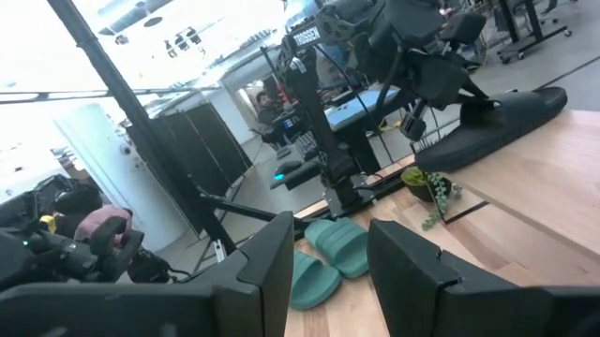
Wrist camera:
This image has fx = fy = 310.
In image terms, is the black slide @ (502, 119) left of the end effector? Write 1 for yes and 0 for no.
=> 0
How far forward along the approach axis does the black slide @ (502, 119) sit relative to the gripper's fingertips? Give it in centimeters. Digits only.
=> 34.0
